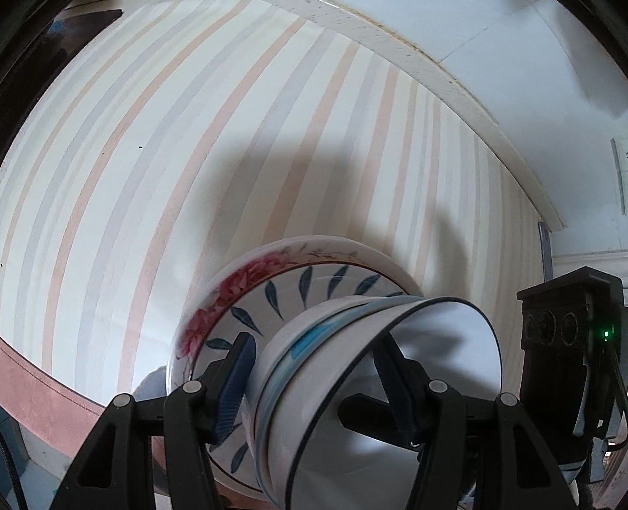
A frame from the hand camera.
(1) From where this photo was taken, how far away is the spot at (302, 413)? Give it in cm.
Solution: 6.0 centimetres or so.
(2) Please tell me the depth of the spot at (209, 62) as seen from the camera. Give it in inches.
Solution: 7.0 inches.
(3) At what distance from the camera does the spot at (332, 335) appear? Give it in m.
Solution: Roughly 0.082 metres from the viewpoint.
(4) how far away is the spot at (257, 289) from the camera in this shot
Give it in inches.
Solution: About 5.4 inches from the camera.
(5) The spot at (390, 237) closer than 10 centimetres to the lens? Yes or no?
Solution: No.
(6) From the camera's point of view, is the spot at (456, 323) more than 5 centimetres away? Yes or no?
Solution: Yes.
